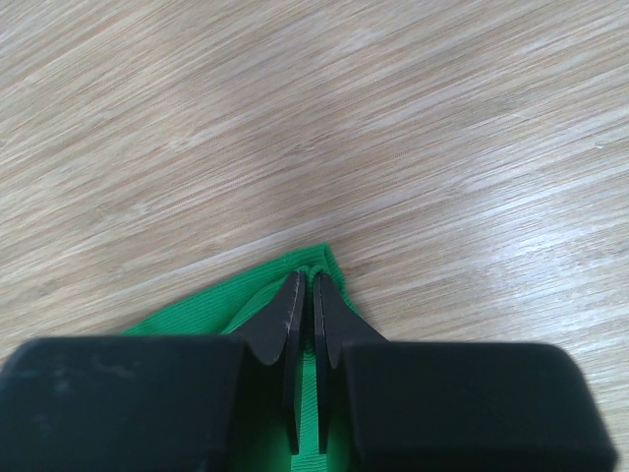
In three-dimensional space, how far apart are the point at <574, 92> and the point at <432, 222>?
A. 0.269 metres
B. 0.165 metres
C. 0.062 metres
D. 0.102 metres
C

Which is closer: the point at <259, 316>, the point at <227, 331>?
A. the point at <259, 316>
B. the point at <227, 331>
A

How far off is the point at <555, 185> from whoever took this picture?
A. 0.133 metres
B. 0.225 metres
A

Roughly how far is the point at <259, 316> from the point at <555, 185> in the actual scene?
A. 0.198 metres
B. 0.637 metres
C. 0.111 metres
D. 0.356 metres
C

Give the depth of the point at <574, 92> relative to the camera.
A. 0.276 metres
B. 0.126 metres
B

